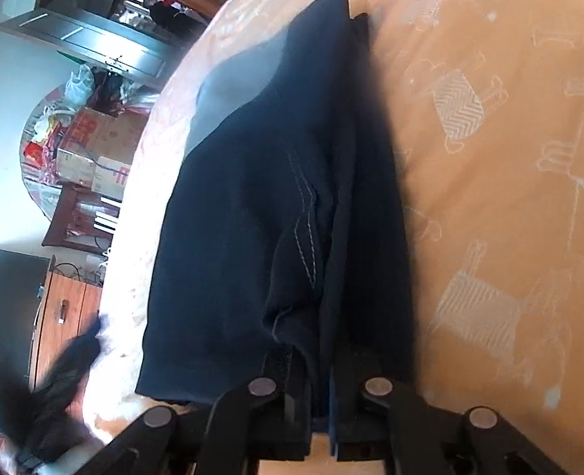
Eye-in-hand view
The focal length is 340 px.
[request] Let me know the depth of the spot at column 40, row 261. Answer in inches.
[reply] 55.7
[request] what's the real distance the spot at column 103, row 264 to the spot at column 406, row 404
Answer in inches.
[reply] 74.5
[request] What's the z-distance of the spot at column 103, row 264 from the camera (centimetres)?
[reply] 163.6
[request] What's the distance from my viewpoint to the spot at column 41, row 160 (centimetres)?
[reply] 152.9
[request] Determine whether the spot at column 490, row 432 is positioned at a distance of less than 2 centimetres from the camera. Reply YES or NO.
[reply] NO
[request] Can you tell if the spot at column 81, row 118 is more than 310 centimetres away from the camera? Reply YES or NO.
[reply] NO
